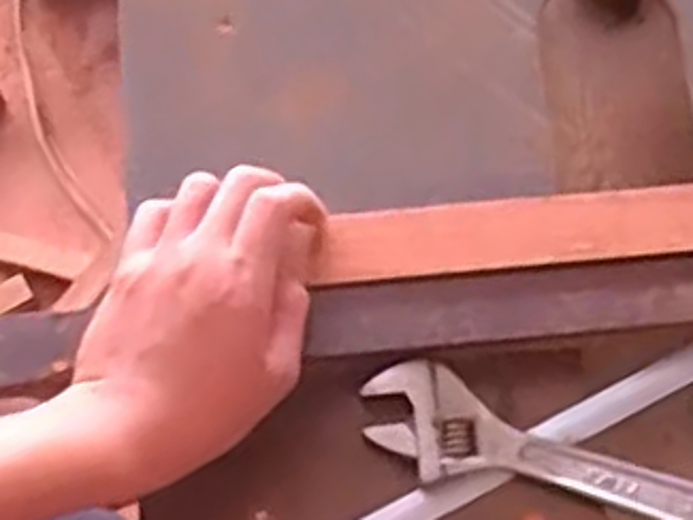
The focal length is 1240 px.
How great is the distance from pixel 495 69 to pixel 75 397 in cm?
25.6

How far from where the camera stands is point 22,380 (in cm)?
54.7

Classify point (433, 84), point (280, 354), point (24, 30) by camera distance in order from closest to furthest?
point (280, 354) → point (433, 84) → point (24, 30)

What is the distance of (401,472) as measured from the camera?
55.0 cm

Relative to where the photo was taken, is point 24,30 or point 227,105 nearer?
point 227,105

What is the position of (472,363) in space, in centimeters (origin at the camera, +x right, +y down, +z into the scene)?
(5.7, 4.7, 55.6)

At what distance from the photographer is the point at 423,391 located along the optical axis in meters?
0.551

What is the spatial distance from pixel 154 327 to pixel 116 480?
0.064m

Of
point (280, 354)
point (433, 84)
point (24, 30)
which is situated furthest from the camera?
point (24, 30)

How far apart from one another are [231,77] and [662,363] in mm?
255

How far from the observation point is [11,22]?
1.579 m

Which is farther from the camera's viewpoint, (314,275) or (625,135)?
(625,135)

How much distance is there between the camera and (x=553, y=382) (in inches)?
22.08

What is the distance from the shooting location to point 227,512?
1.796 feet

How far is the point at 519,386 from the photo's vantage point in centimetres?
56.0

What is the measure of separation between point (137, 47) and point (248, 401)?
212 millimetres

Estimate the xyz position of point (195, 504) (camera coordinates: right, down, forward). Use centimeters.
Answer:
(-6.7, 10.8, 54.8)

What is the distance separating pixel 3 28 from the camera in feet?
5.179

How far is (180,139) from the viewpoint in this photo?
2.063 ft

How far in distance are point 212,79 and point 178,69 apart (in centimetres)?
1.8

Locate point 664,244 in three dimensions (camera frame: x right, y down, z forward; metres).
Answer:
(0.145, -0.007, 0.559)

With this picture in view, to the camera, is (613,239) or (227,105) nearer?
(613,239)

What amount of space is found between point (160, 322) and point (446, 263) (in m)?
0.132
